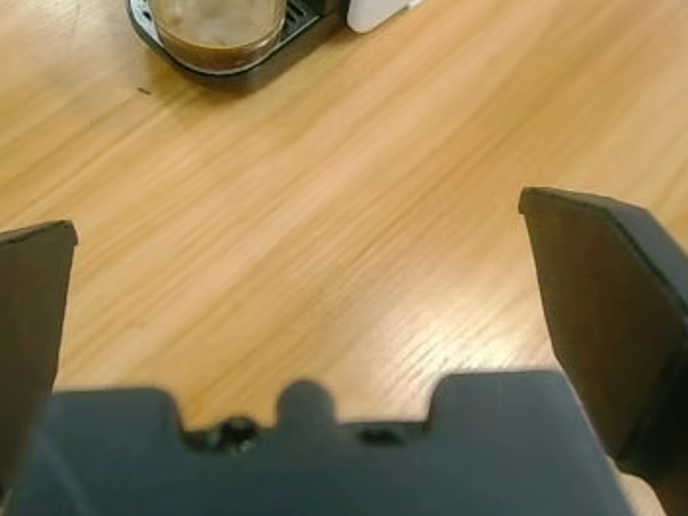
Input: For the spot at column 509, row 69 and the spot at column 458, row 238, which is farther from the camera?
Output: the spot at column 509, row 69
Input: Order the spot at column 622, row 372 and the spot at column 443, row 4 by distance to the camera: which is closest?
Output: the spot at column 622, row 372
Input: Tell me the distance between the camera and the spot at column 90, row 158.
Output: 0.280 meters
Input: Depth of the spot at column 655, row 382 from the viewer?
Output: 0.083 meters
